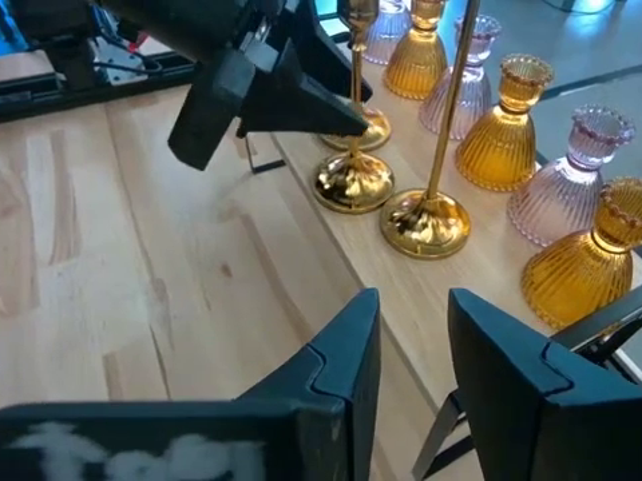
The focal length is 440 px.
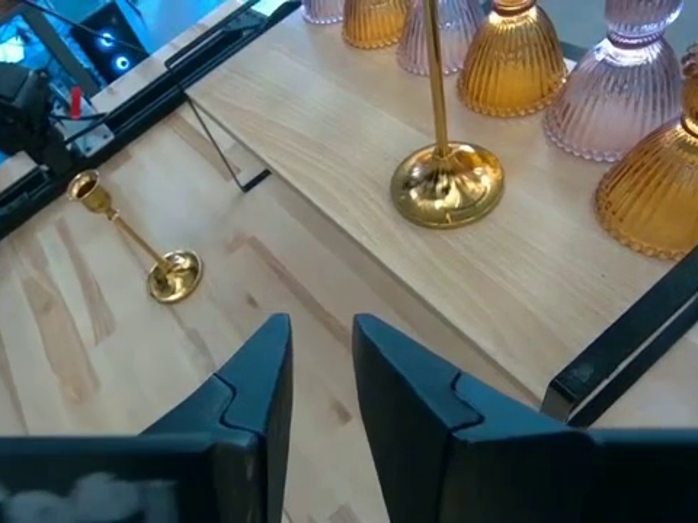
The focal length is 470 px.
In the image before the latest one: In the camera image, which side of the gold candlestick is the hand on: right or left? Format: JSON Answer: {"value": "left"}
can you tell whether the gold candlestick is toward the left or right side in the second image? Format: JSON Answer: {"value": "left"}
